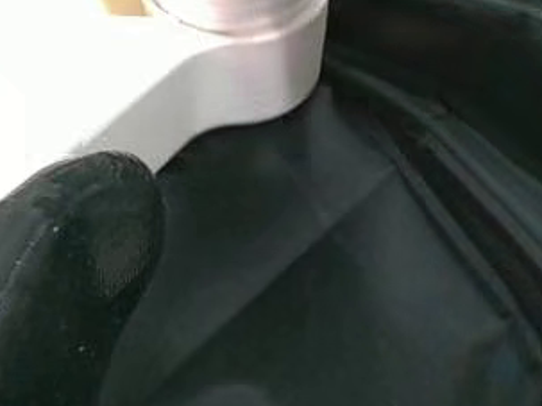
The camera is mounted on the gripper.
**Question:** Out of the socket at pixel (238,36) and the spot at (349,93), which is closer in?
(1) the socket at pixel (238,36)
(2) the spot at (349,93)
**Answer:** (1) the socket at pixel (238,36)

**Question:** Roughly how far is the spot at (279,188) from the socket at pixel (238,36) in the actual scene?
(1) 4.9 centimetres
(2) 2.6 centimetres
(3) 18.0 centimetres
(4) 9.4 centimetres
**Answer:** (1) 4.9 centimetres

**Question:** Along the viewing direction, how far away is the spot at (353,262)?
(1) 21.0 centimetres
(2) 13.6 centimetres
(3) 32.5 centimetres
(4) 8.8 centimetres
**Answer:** (1) 21.0 centimetres

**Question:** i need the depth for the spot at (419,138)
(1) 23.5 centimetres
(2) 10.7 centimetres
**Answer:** (1) 23.5 centimetres

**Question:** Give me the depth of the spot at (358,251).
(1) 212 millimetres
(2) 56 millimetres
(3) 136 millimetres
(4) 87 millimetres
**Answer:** (1) 212 millimetres

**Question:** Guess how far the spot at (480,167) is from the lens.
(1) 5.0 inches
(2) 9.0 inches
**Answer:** (2) 9.0 inches

